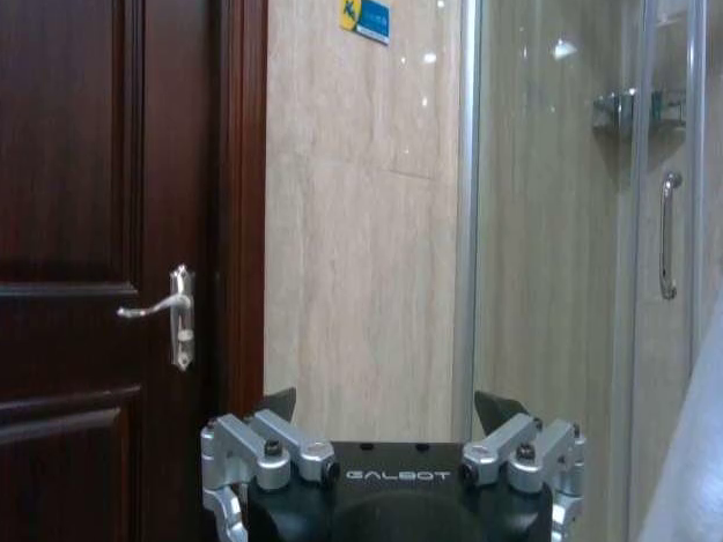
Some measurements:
distance from the surface at [5, 224] to the surface at [317, 78]:
0.544 m
distance from the surface at [233, 515] to the surface at [436, 264]:
0.807 m
distance from the surface at [531, 67] to the surface at [253, 332]:
0.882 m
the surface at [436, 264] or the surface at [134, 250] farther away:
the surface at [436, 264]
the surface at [253, 332] depth estimate:
0.663 m
the surface at [531, 67] distance from lens:
1.002 m
